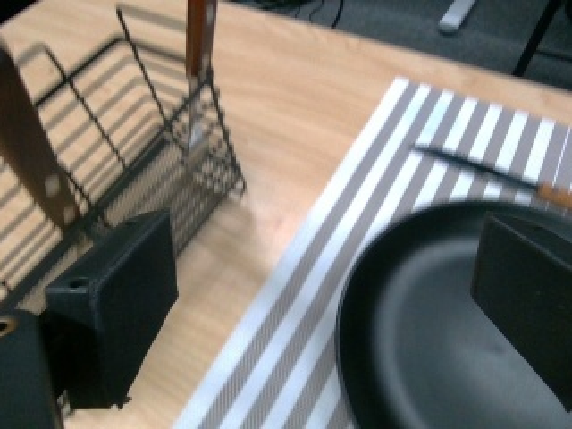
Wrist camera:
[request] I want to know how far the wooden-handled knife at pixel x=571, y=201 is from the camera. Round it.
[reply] Maybe 29cm.
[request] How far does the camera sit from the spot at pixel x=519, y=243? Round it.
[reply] Looks like 8cm.
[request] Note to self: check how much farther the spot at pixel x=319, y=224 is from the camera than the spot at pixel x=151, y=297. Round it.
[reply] Approximately 23cm.
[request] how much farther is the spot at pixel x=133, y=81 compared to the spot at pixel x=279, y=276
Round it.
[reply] 13cm, approximately.
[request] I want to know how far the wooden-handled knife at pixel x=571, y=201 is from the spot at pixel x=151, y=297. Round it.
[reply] Close to 32cm.
